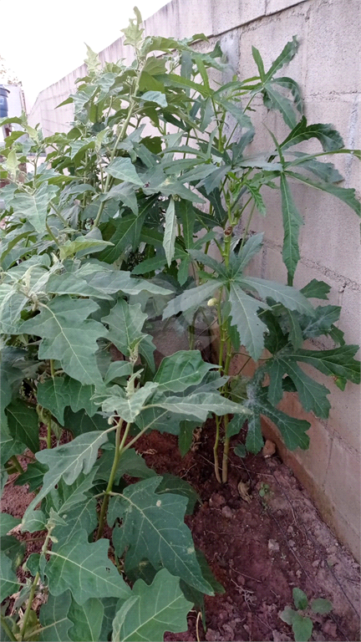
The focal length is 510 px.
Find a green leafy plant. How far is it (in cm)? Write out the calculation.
Position in the image: (301, 618)
Opposite edges: (294, 638), (317, 598)
Apparent size = sqrt((317 - 294)**2 + (638 - 598)**2) = 46 px
Actual size ~ 10.5 cm
Depth = focal length * actual size / apparent size = 510 * 10.5 / 46 = 116.4 cm
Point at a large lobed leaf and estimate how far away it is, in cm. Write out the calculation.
Position in the image: (155, 532)
Opposite edges: (123, 492), (208, 594)
Apparent size = sqrt((208 - 123)**2 + (594 - 492)**2) = 133 px
Actual size ~ 24.4 cm
Depth = focal length * actual size / apparent size = 510 * 24.4 / 133 = 93.6 cm
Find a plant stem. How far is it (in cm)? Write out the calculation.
Position in the image: (112, 475)
Opposite edges: (96, 541), (122, 420)
Apparent size = sqrt((122 - 96)**2 + (541 - 420)**2) = 124 px
Actual size ~ 22.8 cm
Depth = focal length * actual size / apparent size = 510 * 22.8 / 124 = 93.8 cm
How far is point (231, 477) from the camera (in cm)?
152.0
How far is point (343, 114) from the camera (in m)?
1.112
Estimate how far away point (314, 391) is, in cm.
118.9
